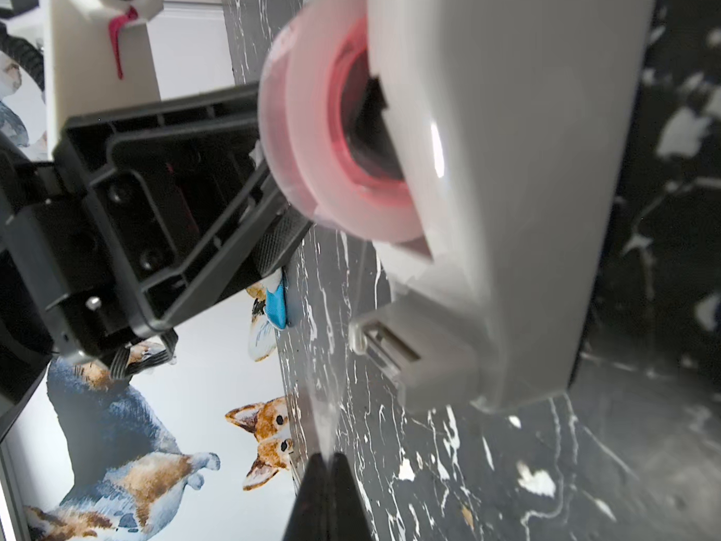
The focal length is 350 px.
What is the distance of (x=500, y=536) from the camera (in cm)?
13.2

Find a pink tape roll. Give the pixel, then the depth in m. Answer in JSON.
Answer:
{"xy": [318, 129], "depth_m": 0.069}

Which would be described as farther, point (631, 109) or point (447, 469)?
point (447, 469)

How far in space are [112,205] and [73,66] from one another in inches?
2.25

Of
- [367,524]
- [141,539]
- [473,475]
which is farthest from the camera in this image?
[141,539]

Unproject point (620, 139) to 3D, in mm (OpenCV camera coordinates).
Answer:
(51, -24, 74)

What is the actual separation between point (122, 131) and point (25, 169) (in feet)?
0.10

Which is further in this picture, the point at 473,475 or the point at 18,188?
the point at 473,475

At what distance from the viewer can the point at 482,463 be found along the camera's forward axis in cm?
13.4

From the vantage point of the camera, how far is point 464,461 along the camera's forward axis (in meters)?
0.14

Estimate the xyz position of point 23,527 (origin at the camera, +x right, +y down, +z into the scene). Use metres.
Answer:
(-0.511, 0.363, 0.492)

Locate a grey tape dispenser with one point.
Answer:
(496, 167)

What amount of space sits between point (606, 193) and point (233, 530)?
2.478ft

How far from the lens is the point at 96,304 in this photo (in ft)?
0.35

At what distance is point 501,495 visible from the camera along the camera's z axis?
127 millimetres

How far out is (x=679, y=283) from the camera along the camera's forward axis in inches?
2.83

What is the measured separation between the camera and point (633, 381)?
82mm

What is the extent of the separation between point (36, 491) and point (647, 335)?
756 mm

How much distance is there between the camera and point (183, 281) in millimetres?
107
